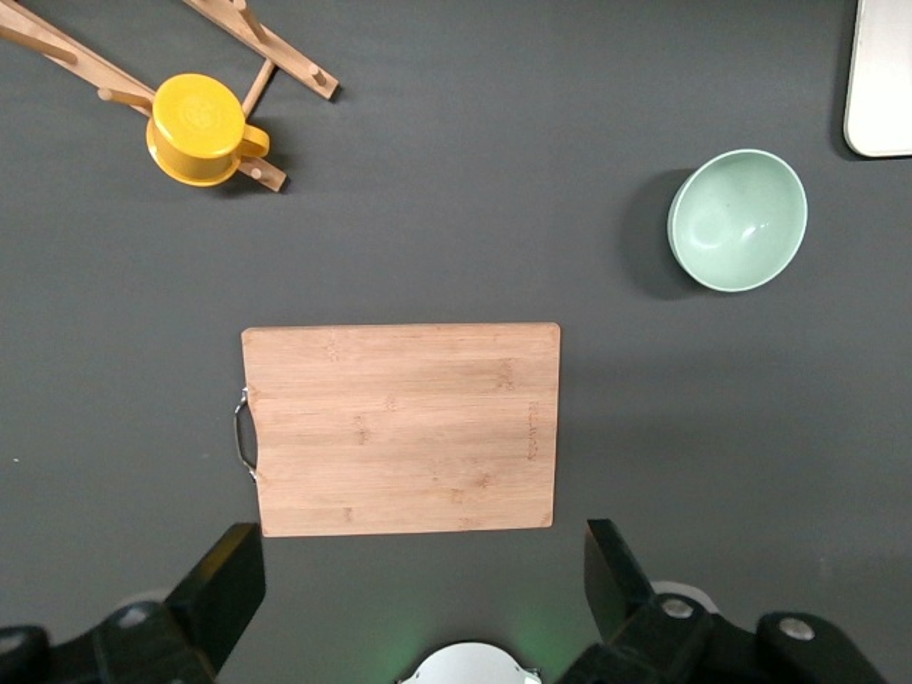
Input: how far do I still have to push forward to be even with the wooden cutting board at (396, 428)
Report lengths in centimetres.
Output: 43.5
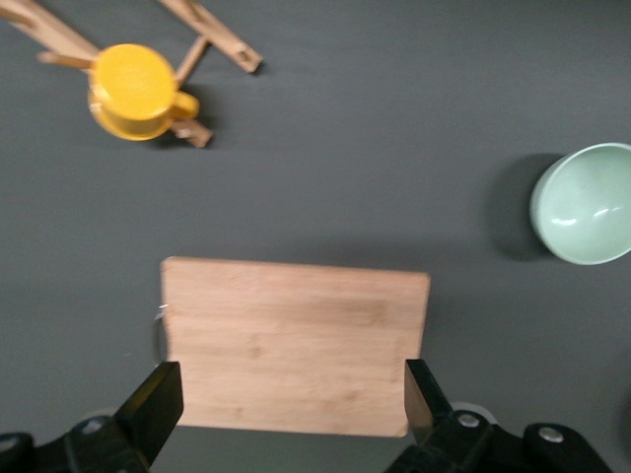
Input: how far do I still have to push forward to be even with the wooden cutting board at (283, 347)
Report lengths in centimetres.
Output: 32.9
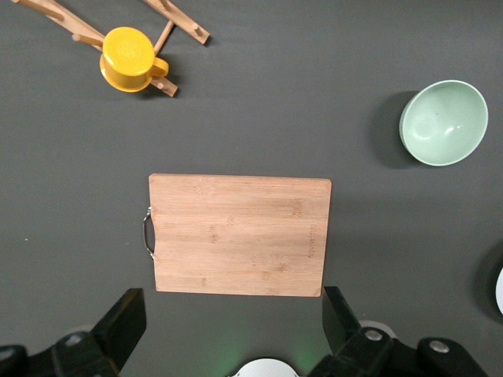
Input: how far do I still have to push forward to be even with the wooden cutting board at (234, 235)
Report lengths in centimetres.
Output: 41.4
